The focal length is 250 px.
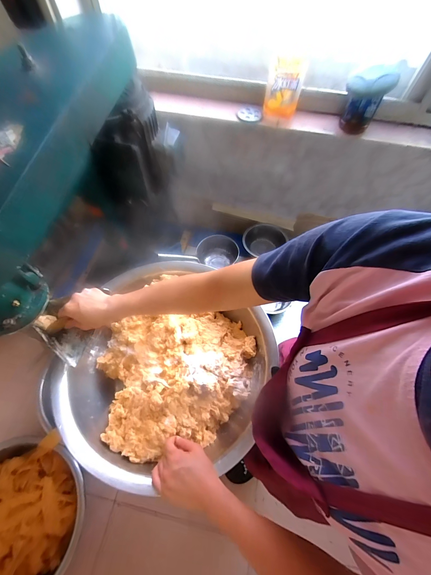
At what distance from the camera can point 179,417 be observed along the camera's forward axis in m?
0.509

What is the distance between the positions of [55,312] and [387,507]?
62.7cm

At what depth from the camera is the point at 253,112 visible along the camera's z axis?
0.772m

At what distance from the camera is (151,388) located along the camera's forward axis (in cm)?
52.0

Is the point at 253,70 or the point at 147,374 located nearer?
the point at 147,374

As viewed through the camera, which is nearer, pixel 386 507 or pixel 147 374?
pixel 386 507

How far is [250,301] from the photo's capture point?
38.7cm

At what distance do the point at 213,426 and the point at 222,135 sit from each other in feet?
2.703

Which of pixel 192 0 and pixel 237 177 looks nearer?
pixel 192 0

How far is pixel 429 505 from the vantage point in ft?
0.536

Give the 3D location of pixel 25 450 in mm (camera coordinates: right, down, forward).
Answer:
(-806, 693, 1048)

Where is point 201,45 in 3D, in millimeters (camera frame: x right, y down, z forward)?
(-43, -724, 742)

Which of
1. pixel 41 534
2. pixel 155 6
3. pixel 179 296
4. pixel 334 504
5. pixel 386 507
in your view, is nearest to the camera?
pixel 386 507

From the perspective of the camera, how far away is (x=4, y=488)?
932mm

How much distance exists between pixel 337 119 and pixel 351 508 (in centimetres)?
97.6

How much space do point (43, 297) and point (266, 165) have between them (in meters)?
0.791

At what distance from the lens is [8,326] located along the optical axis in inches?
17.84

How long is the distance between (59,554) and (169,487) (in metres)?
0.960

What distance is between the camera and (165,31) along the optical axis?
0.768m

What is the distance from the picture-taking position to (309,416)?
0.268 m

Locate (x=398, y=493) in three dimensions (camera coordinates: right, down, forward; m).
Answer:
(0.132, 0.149, 0.179)

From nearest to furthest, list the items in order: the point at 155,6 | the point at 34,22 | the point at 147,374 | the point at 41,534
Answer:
the point at 147,374
the point at 34,22
the point at 155,6
the point at 41,534

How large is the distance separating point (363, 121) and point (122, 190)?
0.722m
